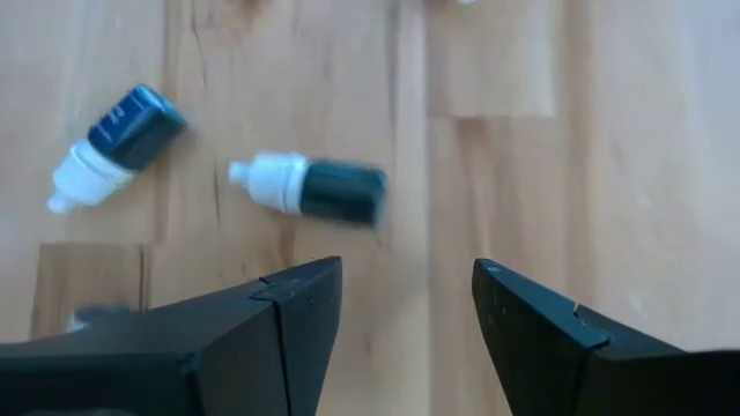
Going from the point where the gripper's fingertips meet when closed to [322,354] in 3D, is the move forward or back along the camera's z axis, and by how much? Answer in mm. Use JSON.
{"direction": "back", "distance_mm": 27}

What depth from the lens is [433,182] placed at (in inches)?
5.00

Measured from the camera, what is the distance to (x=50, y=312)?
4.99 inches

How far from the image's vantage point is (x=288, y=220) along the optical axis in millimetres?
127

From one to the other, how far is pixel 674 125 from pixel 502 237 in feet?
0.231

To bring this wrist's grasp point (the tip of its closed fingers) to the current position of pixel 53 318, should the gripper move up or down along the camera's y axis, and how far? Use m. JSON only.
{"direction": "down", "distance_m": 0.019}

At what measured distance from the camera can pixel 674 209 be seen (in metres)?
0.122

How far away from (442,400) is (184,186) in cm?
11.2

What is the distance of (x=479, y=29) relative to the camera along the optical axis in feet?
0.438

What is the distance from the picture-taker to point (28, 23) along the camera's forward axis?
14.2 centimetres

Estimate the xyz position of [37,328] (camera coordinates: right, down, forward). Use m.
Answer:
(-0.116, 0.041, 0.126)

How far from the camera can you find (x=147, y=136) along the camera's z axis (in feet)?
0.387

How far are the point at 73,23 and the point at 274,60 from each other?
3.15 inches

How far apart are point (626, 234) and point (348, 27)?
0.119m

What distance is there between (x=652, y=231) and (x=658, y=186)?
15 millimetres

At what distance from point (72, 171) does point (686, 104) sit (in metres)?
0.202

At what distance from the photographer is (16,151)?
0.135 m

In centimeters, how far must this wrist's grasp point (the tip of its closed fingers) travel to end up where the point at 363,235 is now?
2.4

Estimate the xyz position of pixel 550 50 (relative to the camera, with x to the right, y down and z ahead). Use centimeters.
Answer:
(6.1, -5.6, 13.1)

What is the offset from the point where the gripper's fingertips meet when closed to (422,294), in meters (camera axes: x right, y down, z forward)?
(0.004, 0.009, 0.013)

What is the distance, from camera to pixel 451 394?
0.118 metres

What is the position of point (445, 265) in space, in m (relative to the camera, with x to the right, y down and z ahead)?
(0.022, 0.019, 0.123)
